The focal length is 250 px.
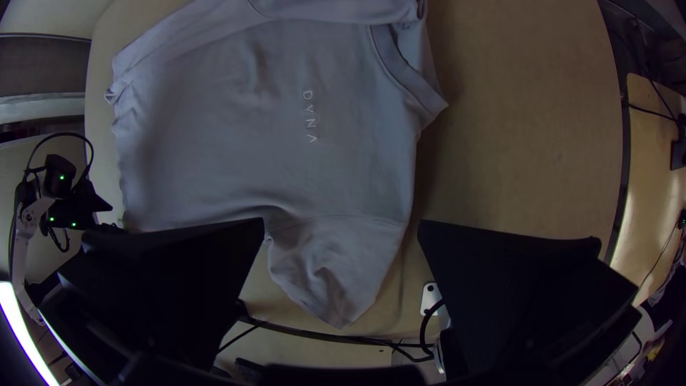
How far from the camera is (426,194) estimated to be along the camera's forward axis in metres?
0.244

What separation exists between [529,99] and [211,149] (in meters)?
0.390

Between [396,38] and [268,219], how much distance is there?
0.247 meters

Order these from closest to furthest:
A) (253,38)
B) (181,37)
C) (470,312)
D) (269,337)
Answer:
1. (470,312)
2. (253,38)
3. (181,37)
4. (269,337)

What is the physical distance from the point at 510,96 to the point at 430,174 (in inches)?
4.88

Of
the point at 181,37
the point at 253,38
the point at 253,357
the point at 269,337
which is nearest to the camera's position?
the point at 253,38

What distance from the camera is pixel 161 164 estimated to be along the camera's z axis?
327 mm

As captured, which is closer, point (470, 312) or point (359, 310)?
point (470, 312)

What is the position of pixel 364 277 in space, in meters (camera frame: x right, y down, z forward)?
(0.027, 0.137, 0.270)

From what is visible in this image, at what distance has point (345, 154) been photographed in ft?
0.835

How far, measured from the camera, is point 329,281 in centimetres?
28.1

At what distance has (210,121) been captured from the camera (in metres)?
0.289

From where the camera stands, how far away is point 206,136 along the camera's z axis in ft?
0.964

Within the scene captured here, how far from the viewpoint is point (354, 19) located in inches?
8.69

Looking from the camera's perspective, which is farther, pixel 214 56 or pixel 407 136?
pixel 214 56

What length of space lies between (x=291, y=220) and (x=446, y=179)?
179mm

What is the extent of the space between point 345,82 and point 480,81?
142 millimetres

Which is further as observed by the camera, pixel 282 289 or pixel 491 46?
pixel 282 289

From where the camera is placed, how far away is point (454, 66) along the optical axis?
0.217m

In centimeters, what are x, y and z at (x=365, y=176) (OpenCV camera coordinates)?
(2.4, 1.4, 25.1)

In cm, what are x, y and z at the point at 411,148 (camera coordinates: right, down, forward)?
(6.3, -1.3, 21.3)

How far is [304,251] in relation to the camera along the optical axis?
0.284 m

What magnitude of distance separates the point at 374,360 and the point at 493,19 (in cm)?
50.2
